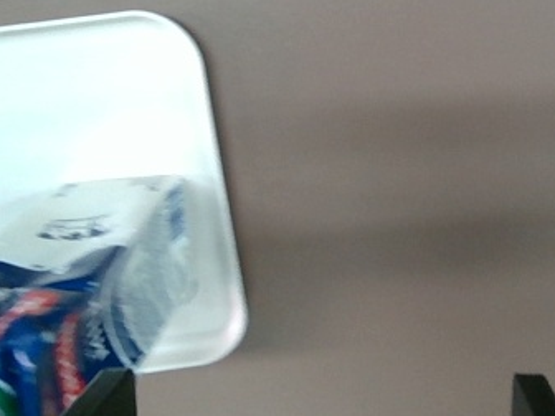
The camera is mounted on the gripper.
Depth of the spot at pixel (189,306) from the viewer? No need to be exact. Tell me briefly.
Somewhere near 0.42 m.
Depth of the spot at pixel (460,122) from the viewer? No need to be exact. Tell me briefly.
Somewhere near 0.37 m.
Depth of the spot at pixel (15,109) from the viewer? No need to be exact. Tell me briefly.
Somewhere near 0.39 m.
Depth of the spot at pixel (395,162) from the viewer? No need to be exact. Tell me briefly.
Somewhere near 0.39 m.
Depth of the spot at pixel (539,103) from the viewer? No need to be exact. Tell me briefly.
Somewhere near 0.37 m.
Depth of the spot at pixel (225,233) from the viewer? No need to be exact. Tell me briefly.
Somewhere near 0.40 m.
What distance is the spot at pixel (483,360) from the camera at? No need to be exact. Tell me briefly.
Looks like 0.43 m.
